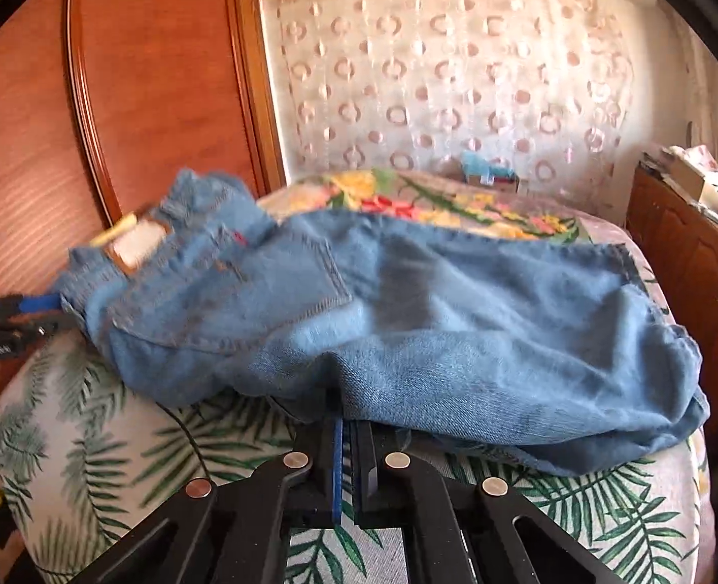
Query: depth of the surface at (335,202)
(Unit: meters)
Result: 1.13 m
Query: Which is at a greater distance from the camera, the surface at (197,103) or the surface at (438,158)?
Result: the surface at (438,158)
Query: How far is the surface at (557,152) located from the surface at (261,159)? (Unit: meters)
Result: 1.60 m
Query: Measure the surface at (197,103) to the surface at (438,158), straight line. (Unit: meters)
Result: 1.39 m
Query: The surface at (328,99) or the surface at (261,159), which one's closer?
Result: the surface at (261,159)
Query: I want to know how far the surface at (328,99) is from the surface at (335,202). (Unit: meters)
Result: 1.16 m
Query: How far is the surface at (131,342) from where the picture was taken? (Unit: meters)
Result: 0.20 m
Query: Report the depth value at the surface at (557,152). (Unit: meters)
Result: 1.44 m
